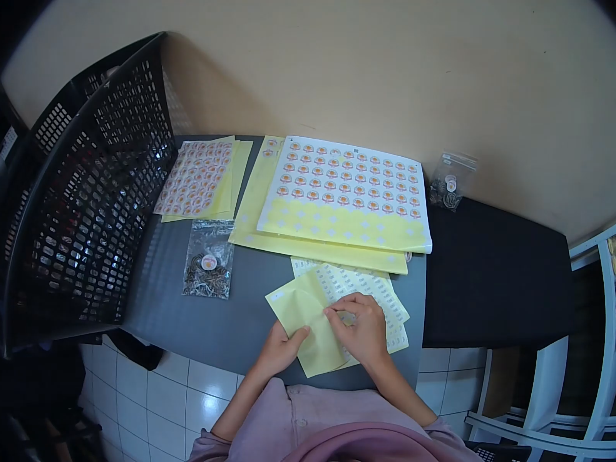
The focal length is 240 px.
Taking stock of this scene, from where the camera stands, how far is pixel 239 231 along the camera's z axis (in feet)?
1.415

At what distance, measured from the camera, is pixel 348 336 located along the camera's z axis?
299 mm

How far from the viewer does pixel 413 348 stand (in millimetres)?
352

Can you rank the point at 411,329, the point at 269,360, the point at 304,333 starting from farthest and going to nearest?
the point at 411,329 → the point at 304,333 → the point at 269,360

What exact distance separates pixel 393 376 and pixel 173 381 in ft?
4.642

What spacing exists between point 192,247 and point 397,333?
40.7cm

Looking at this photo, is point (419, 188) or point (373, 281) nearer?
point (373, 281)

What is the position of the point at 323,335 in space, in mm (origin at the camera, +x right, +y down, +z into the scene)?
(22, 164, 348)

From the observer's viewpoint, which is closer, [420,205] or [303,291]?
[303,291]

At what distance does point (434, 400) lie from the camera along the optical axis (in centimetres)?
101.2

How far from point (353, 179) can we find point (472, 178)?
312 millimetres

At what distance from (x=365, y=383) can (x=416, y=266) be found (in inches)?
9.27

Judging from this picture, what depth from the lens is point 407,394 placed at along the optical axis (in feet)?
0.866

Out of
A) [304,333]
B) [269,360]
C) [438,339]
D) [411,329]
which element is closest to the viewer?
[269,360]

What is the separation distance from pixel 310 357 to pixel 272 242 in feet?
0.689

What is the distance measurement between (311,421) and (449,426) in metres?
0.234

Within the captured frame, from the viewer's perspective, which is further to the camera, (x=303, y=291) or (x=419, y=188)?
(x=419, y=188)

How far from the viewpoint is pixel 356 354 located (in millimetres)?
288

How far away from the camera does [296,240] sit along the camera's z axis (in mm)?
424

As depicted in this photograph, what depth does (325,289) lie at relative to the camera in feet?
1.265

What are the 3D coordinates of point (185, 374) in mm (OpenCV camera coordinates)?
(-734, 825, 1065)

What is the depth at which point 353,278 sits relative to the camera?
15.94 inches

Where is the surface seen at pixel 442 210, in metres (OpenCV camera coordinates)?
(0.341, -0.057, 0.534)
